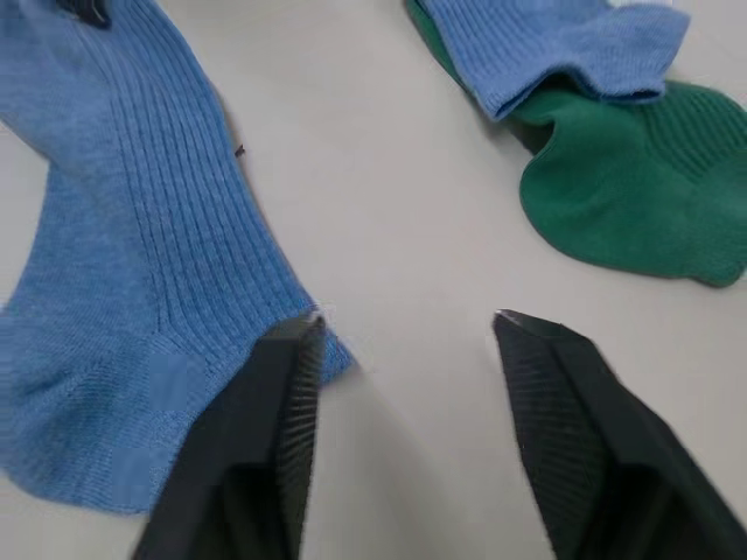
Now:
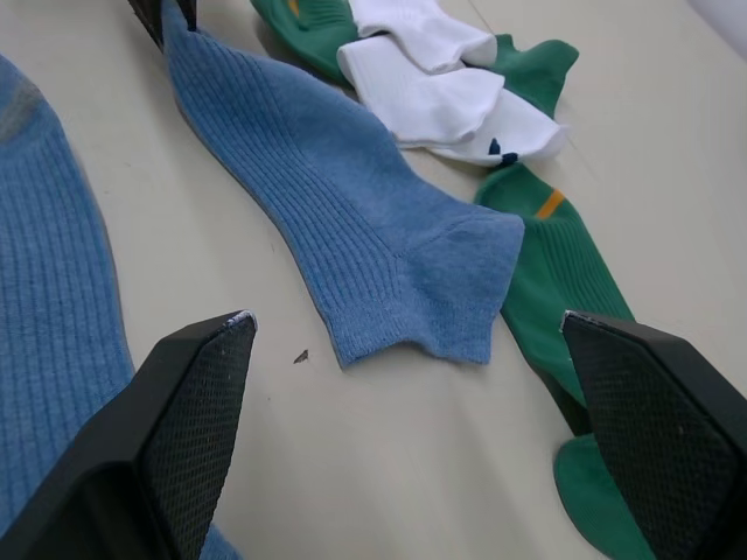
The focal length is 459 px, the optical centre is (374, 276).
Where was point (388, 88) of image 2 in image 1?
out of view
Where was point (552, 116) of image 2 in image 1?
out of view
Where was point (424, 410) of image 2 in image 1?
[369, 167]
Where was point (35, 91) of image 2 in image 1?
out of view
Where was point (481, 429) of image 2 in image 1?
[434, 174]
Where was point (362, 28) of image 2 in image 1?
out of view
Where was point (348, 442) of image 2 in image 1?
[293, 207]
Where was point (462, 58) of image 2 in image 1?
out of view
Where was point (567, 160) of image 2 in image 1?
out of view
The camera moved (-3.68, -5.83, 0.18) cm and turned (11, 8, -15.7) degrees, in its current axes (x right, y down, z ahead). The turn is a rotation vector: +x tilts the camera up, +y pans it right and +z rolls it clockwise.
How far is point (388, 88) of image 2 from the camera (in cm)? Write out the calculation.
Same point in image 1: out of view, so can't triangulate
Depth ≈ 24.2 cm
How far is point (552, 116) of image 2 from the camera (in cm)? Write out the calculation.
Same point in image 1: out of view, so can't triangulate
Depth ≈ 30.0 cm
